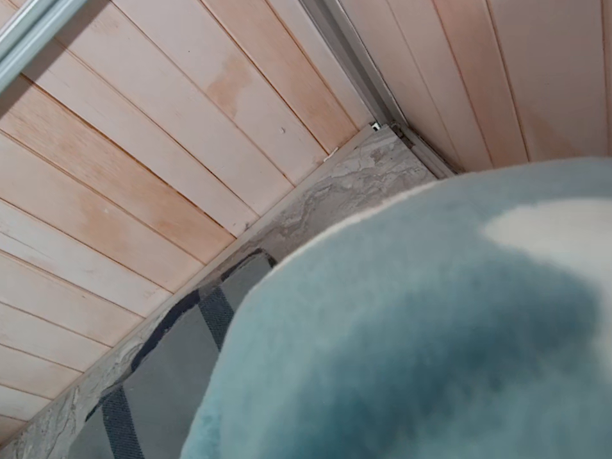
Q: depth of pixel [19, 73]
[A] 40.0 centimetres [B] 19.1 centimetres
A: [A] 40.0 centimetres
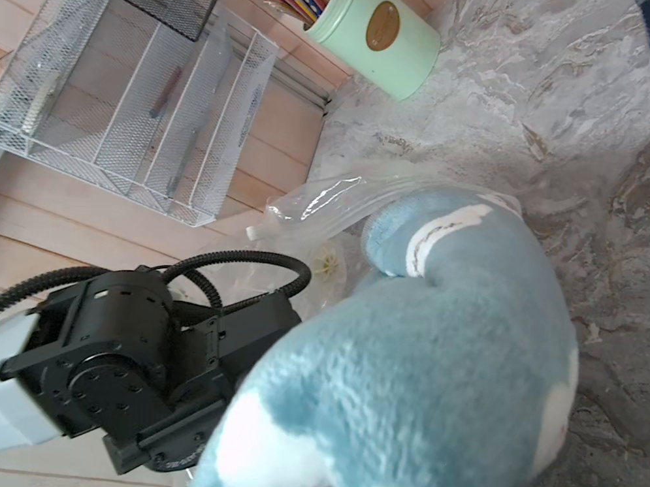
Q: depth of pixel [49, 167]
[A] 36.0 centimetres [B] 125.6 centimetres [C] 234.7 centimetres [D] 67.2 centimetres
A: [D] 67.2 centimetres
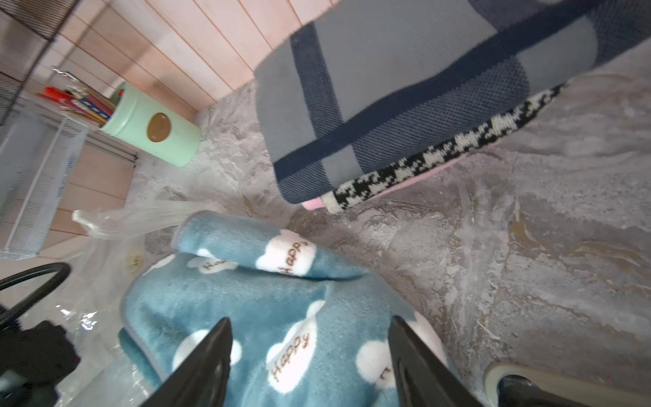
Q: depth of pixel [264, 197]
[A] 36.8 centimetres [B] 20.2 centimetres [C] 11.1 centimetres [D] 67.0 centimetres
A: [A] 36.8 centimetres
